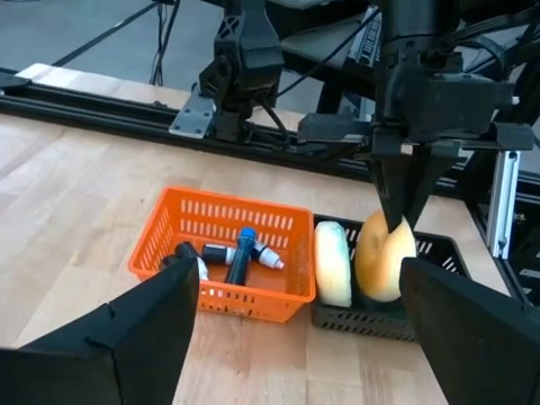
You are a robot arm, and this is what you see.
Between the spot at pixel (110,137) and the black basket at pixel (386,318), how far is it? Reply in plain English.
The distance is about 16.8 inches.

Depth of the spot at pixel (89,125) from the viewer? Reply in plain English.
I'd estimate 20.2 inches.

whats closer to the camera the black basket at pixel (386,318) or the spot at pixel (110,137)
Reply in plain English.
I'd say the black basket at pixel (386,318).

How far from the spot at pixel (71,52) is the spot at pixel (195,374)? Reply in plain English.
They're about 119.0 inches apart.

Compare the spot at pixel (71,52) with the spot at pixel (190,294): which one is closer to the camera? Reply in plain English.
The spot at pixel (190,294) is in front.

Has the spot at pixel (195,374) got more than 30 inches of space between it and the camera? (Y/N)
N

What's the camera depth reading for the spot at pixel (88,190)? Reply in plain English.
Close to 16.7 inches.

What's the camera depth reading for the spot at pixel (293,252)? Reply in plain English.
The depth is 15.1 inches.

